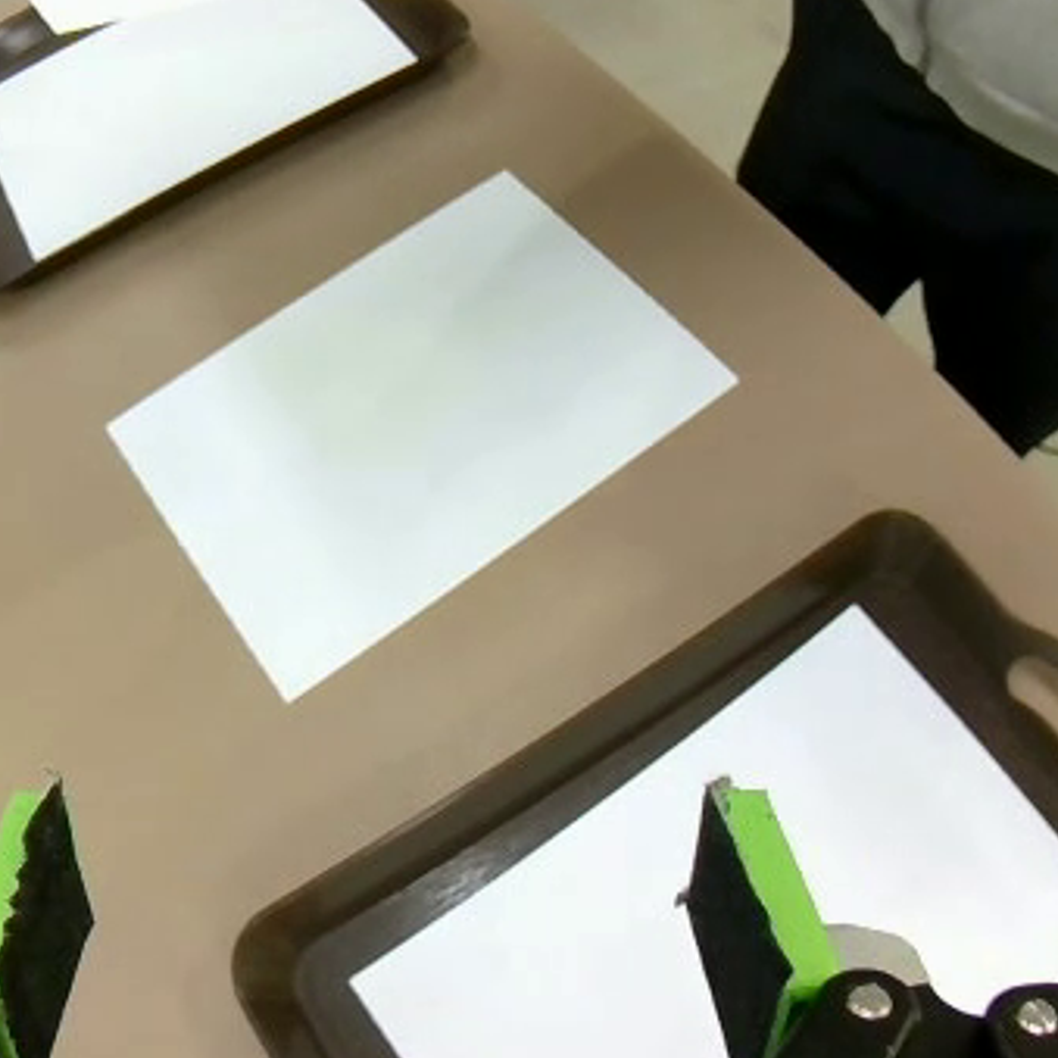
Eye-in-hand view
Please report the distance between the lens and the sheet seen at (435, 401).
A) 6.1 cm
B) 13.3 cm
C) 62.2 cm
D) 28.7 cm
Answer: C) 62.2 cm
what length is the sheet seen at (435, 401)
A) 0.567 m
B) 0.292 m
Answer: B) 0.292 m
